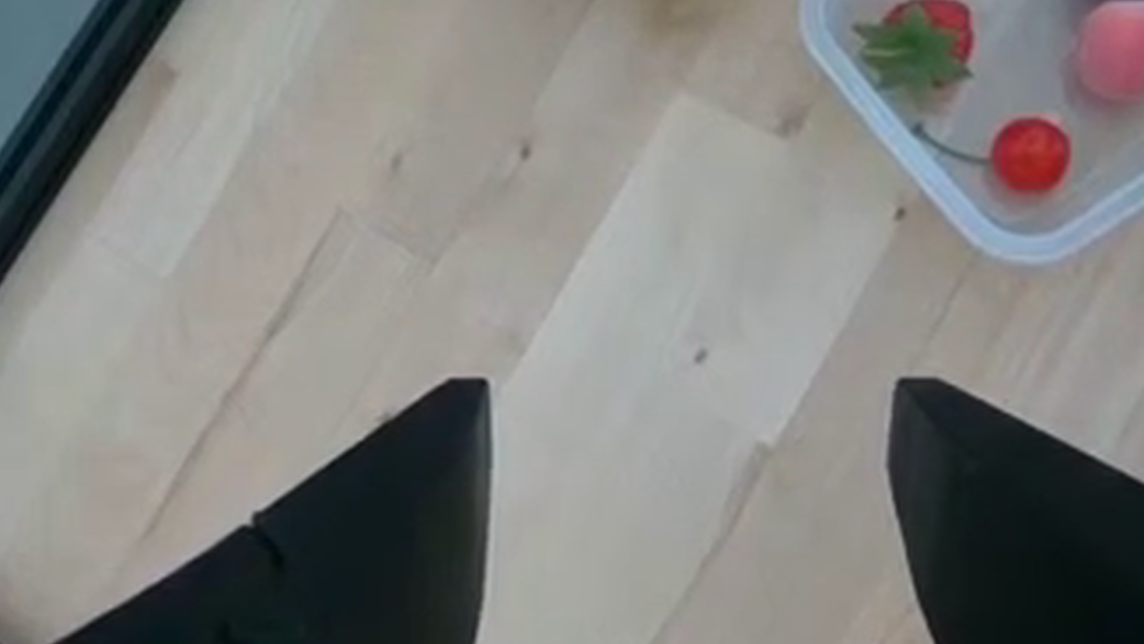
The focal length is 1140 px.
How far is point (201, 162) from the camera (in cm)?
45.5
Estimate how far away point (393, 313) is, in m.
0.424
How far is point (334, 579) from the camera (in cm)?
6.7
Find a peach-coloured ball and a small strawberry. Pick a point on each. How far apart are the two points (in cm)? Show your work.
Peach-coloured ball: pixel (1128, 36), depth ~ 36.2 cm
Small strawberry: pixel (918, 43), depth ~ 37.6 cm
Difference in the image plane ~ 6.4 cm
Depth difference = 37.6 - 36.2 = 1.4 cm
Total distance = sqrt(difference in the image plane**2 + depth difference**2) = sqrt(6.4**2 + 1.4**2) = 6.6 cm
